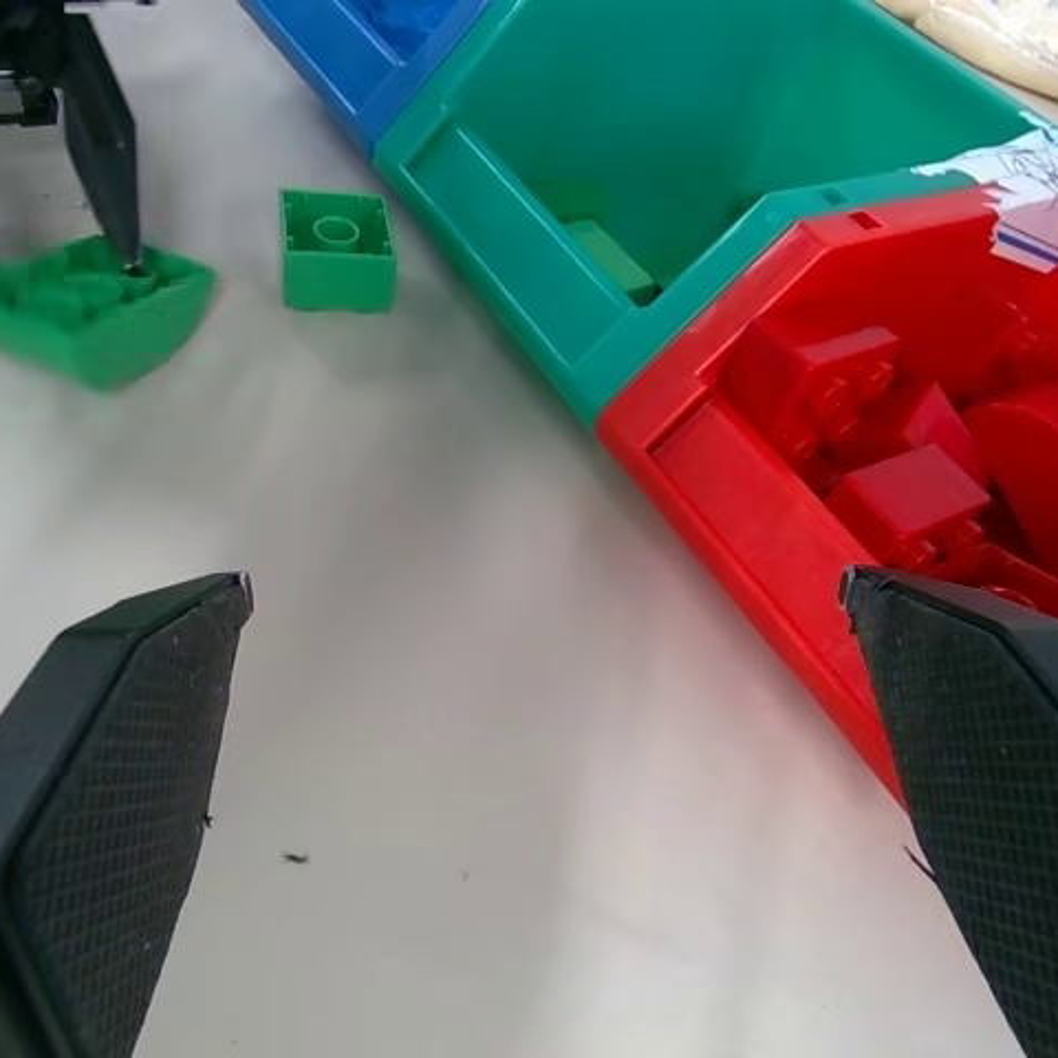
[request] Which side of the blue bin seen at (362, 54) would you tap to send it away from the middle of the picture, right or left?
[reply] right
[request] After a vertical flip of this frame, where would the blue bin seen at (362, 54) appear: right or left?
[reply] left
